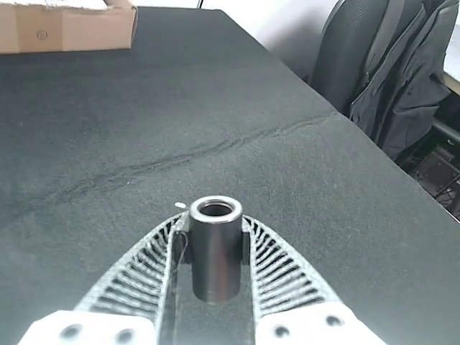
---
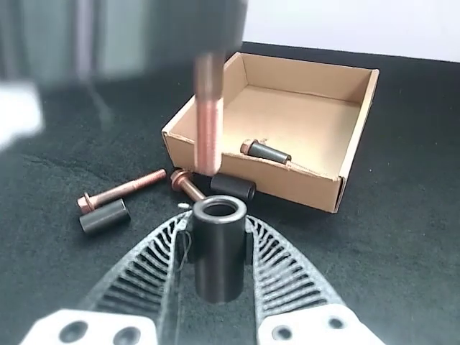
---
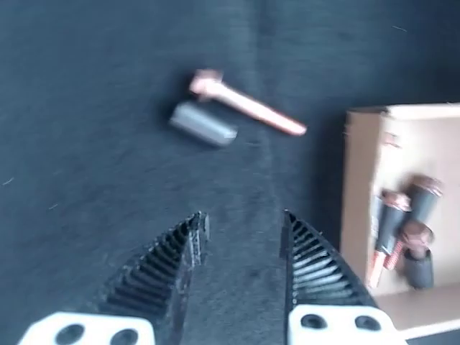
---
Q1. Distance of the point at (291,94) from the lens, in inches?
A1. 8.8 in

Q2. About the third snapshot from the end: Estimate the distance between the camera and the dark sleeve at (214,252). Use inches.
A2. 4.7 in

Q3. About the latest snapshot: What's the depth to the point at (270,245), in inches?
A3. 9.4 in

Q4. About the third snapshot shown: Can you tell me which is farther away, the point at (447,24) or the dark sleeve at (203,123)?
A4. The point at (447,24)

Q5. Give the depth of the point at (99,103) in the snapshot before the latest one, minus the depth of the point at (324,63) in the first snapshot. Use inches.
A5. -8.0 in

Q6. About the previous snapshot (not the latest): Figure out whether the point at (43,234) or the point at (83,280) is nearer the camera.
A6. The point at (83,280)

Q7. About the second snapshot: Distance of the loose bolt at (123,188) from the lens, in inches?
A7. 11.5 in

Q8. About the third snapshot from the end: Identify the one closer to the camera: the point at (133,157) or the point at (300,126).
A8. The point at (133,157)

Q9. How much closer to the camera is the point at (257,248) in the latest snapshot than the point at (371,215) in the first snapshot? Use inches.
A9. 4.7 in

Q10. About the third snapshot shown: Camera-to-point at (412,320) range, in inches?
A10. 9.3 in

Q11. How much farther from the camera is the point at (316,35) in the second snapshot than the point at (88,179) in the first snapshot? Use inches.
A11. 7.3 in

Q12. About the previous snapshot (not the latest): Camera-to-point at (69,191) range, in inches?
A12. 12.9 in

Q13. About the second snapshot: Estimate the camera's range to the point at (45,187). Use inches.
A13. 13.3 in

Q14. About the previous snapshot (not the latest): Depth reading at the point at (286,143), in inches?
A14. 12.7 in

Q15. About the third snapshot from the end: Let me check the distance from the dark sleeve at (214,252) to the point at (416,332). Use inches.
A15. 9.7 in

